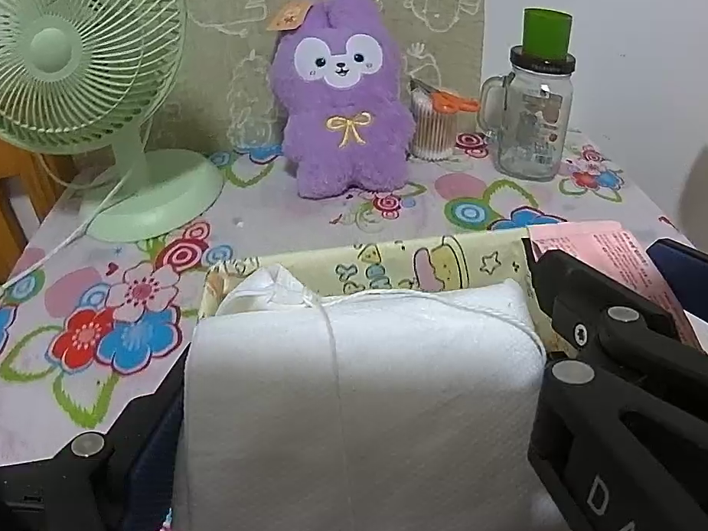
Is a small cleared corner of the counter enough for the purple plush toy if it's enough for the green cap located at (544, 29)? no
Would denying that the green cap located at (544, 29) is to the left of the purple plush toy be a mistake? no
After img = np.fliplr(img), which side of the green desk fan is the pink packet located at (608, 246) on, left or right? left
Hooking the green desk fan and towing it leftward across the picture would take it which way, toward the centre or away from the centre? away from the centre
Which side should I shove the green cap located at (544, 29) from, right or left, so it slides out of the frame across the closer side edge? left
Suppose a radar at the camera lens pinged once. Would the echo off the pink packet located at (608, 246) arrive after the echo off the green desk fan? no
